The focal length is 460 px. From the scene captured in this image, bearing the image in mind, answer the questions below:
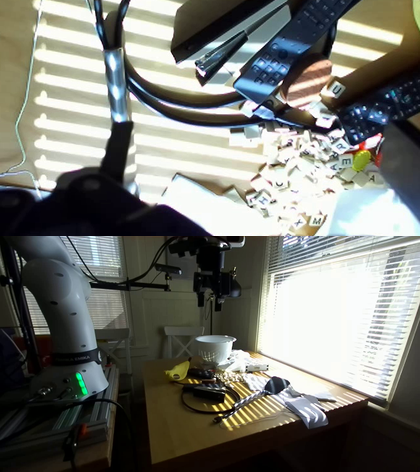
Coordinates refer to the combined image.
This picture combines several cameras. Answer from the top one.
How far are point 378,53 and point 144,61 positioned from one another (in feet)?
0.957

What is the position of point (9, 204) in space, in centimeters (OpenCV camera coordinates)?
(-4.5, 2.0, 10.3)

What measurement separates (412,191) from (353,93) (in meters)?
0.480

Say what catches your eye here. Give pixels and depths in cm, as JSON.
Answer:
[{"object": "letter blocks", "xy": [297, 164], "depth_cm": 63.3}]

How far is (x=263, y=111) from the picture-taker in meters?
0.576

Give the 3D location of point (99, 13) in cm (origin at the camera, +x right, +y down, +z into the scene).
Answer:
(-12.0, -11.3, 48.7)

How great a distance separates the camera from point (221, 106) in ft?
1.866

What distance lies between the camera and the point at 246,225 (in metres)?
0.667

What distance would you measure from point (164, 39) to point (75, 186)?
1.390 ft

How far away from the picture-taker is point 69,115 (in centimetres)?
54.0

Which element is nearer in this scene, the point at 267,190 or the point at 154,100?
the point at 154,100

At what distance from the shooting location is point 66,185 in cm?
11.3

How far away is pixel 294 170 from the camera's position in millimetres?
639

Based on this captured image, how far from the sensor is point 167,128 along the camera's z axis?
577 millimetres

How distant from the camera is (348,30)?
56.5cm

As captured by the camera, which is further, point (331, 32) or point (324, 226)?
point (324, 226)

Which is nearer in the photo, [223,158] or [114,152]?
[114,152]

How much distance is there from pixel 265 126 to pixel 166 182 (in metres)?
0.148
